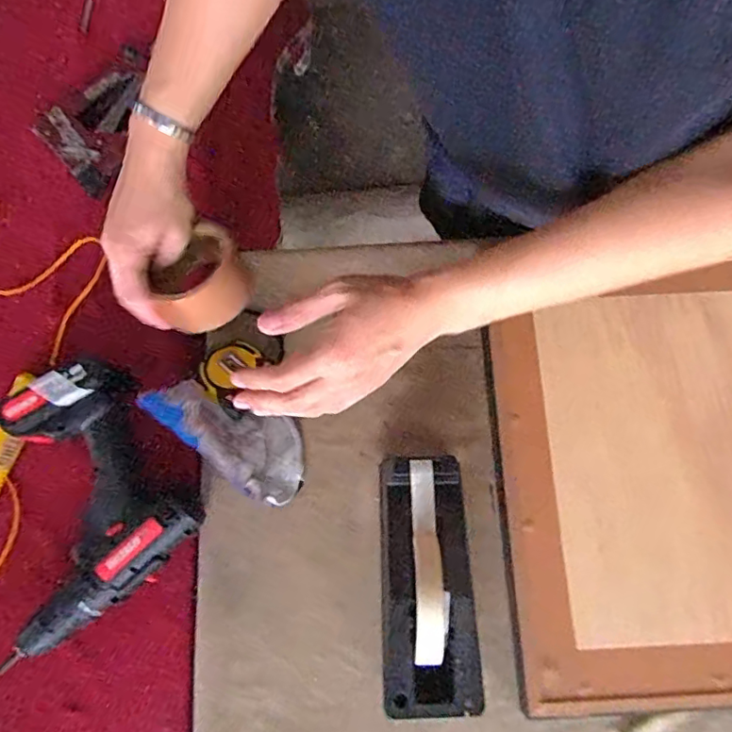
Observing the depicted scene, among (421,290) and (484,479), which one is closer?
(421,290)

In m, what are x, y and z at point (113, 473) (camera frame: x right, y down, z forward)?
(-0.234, 0.100, 0.518)

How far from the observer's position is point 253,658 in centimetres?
49.2

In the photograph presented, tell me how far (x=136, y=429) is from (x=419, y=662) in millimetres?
333

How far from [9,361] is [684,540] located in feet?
2.427

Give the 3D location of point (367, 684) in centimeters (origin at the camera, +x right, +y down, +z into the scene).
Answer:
(0.2, 28.5, 48.6)

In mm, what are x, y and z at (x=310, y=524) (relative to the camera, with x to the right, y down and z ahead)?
(-52, 152, 525)

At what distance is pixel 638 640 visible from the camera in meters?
0.469

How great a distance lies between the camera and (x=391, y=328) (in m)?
0.388

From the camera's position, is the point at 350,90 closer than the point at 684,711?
No

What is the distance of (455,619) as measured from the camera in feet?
1.380

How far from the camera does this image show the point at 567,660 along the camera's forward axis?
46.9 cm

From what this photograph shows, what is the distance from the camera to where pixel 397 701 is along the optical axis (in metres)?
0.408

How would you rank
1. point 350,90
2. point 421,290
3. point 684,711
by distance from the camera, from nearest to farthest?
point 421,290, point 684,711, point 350,90

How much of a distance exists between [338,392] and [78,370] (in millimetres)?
273

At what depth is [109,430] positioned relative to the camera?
525 millimetres

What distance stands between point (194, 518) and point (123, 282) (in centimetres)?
22.4

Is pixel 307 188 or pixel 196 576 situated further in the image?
pixel 307 188

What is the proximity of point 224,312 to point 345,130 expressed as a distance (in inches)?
41.98

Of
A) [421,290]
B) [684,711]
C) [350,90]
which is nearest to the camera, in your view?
[421,290]

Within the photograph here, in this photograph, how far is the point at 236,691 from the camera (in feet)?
1.596

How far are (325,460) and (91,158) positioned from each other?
17.96 inches

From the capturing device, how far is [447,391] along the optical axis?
0.560m
